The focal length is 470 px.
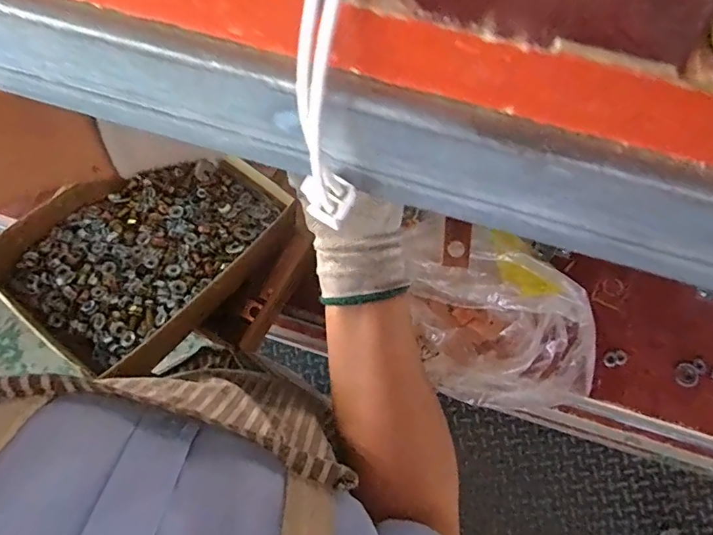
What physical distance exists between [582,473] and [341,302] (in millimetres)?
1265

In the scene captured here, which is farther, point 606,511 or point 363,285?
point 606,511

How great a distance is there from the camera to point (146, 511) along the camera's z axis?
8.60 inches

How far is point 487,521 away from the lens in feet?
4.198

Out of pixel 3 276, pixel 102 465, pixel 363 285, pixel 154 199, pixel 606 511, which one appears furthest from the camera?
pixel 606 511

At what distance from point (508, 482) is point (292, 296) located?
1126 mm

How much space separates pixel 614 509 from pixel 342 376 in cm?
130.9

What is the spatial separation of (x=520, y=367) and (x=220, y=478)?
0.830 ft

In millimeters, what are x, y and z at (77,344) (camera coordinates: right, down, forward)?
(-209, 58, 360)

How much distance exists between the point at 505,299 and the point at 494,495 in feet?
3.700

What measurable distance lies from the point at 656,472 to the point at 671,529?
5.33 inches

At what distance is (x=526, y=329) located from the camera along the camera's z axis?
39.6 cm

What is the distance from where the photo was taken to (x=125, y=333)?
358 millimetres

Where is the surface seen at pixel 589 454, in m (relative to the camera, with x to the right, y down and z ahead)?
(0.642, 0.516, 1.298)

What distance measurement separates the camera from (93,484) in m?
0.218

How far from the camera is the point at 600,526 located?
126.4 cm

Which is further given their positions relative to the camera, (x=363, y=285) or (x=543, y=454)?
(x=543, y=454)

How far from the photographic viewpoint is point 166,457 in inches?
9.43

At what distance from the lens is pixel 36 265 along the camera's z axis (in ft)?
1.233

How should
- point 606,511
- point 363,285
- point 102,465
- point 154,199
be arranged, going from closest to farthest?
point 102,465 < point 363,285 < point 154,199 < point 606,511

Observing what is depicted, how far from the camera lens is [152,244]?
0.398m

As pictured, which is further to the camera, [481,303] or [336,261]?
[481,303]

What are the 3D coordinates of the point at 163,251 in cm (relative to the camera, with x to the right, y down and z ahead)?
(-16.0, -1.3, 39.8)
